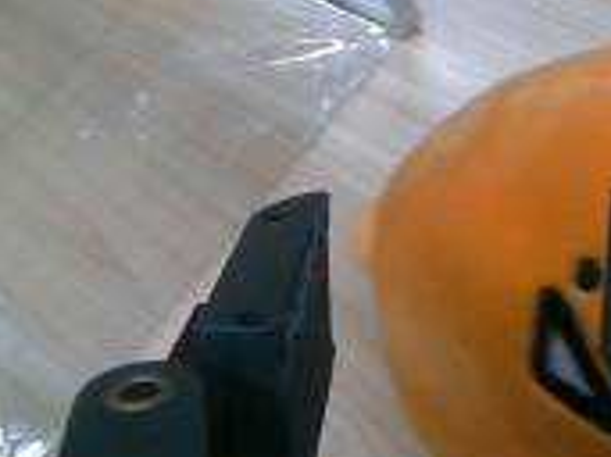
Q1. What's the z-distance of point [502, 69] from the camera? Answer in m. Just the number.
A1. 0.287

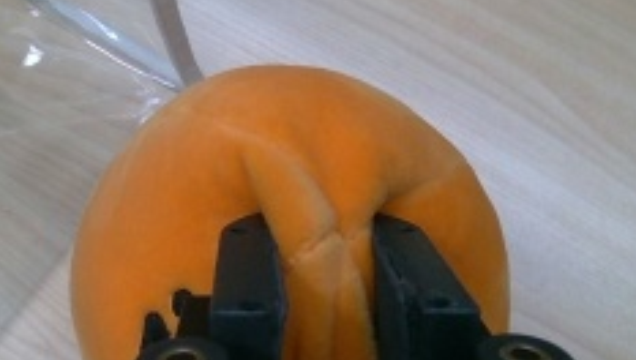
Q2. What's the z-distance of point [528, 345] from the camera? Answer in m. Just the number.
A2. 0.073

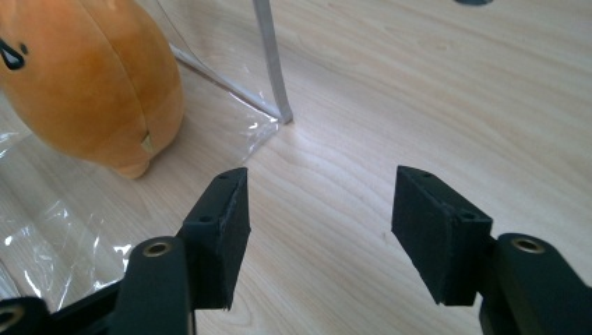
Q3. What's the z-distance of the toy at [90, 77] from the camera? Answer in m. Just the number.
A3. 0.182

